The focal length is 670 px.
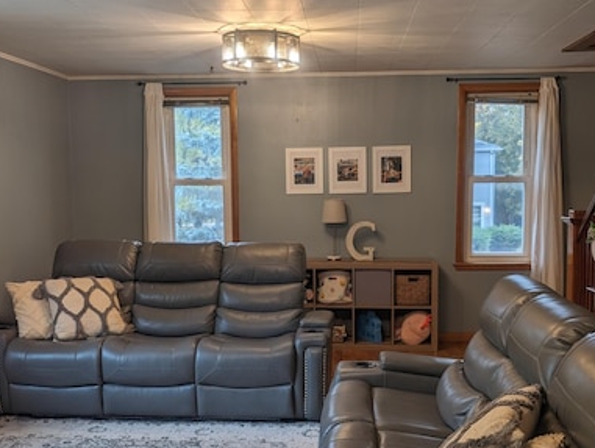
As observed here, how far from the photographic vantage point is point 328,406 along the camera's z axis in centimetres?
307

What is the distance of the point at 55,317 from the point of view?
14.1 feet

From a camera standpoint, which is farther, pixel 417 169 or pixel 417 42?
pixel 417 169

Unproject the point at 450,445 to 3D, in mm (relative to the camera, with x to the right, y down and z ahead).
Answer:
(440, 638, 1912)

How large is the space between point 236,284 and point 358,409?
73.5 inches

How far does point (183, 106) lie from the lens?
6164mm

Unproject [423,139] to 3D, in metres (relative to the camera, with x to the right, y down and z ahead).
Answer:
(1.12, -0.75, 6.01)

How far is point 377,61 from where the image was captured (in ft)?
17.8

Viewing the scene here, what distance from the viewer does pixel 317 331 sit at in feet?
13.7

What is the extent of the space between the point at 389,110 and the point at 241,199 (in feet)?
5.08

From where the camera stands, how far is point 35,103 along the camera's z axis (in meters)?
5.50

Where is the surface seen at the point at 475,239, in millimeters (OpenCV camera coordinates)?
(1619, 144, 6115)

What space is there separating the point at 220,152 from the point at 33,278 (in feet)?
6.40

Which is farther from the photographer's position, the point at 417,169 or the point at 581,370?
the point at 417,169

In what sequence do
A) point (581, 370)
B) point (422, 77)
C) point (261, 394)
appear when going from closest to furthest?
point (581, 370)
point (261, 394)
point (422, 77)

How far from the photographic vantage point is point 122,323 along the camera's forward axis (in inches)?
174

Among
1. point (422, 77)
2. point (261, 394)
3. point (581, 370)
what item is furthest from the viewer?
point (422, 77)

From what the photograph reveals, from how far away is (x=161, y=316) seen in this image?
4.50 m

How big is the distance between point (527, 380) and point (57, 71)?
192 inches

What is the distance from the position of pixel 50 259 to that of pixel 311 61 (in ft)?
9.09

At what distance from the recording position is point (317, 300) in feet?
18.9

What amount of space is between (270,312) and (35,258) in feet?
7.29
